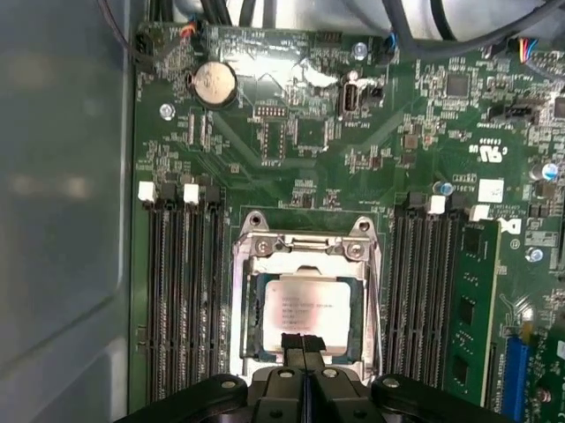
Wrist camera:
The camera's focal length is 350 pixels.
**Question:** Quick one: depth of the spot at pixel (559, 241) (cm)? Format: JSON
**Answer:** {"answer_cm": 18.7}

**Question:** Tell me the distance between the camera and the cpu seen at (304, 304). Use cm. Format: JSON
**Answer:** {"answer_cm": 17.7}

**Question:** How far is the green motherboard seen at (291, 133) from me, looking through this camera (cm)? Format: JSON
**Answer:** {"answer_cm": 17.9}

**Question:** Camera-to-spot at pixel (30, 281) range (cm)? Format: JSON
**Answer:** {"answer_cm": 10.9}

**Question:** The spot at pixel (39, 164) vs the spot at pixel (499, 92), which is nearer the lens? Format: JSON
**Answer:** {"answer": "spot at pixel (39, 164)"}

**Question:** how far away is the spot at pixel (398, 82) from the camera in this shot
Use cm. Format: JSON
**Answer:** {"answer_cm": 17.9}

